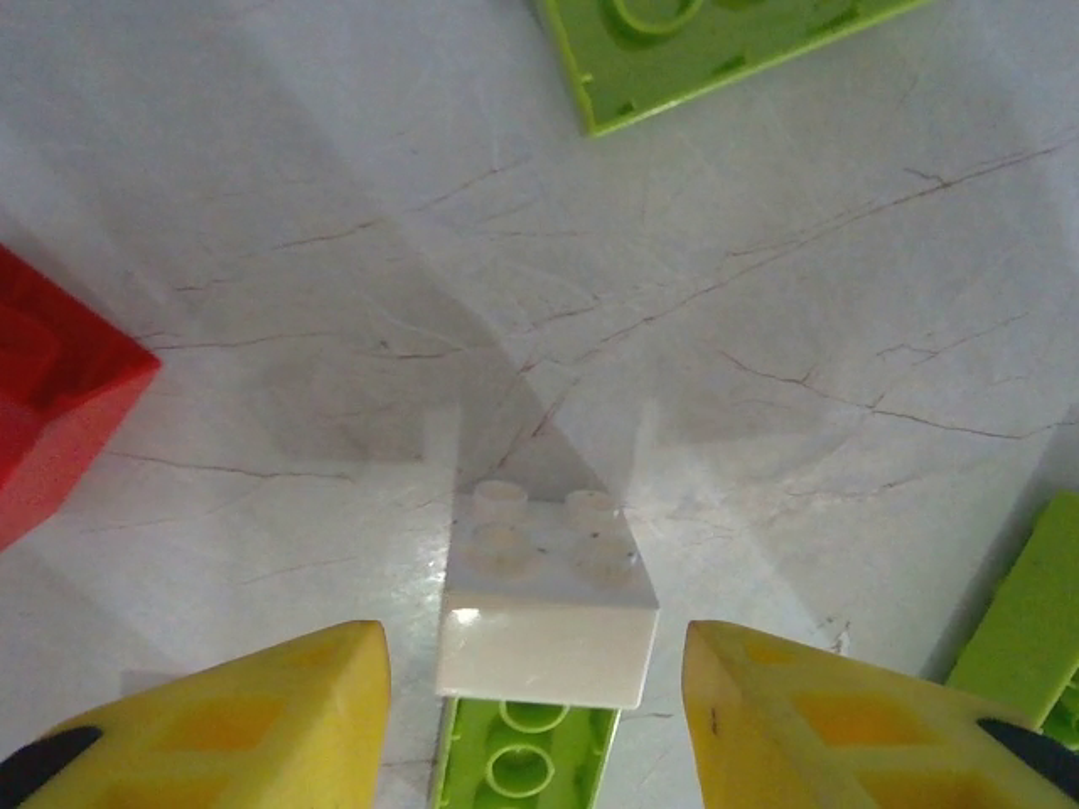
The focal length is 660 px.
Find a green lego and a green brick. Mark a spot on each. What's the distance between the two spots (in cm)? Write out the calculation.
Green lego: at (508, 754), depth ≈ 12.9 cm
Green brick: at (1020, 658), depth ≈ 12.1 cm
Offset in the image plane ≈ 9.7 cm
Depth offset = 12.9 - 12.1 = 0.8 cm
Straight-line distance = √(offset in the image plane² + depth offset²) = √(9.7² + 0.8²) = 9.7 cm
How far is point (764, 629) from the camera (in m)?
0.135
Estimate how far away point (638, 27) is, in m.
0.089
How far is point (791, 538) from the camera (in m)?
0.129
